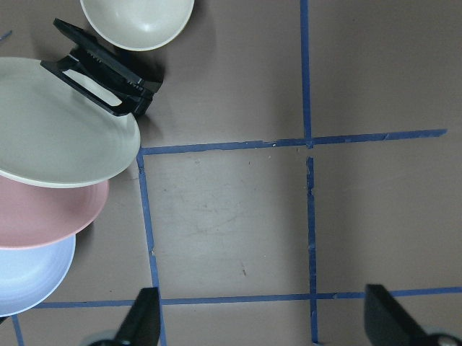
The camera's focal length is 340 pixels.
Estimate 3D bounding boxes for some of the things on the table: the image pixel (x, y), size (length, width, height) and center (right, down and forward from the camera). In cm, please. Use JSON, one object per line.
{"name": "black plastic stand", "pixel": [89, 58], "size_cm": [13.5, 7.2, 7.1], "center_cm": [-16.6, -12.5, 42.9]}

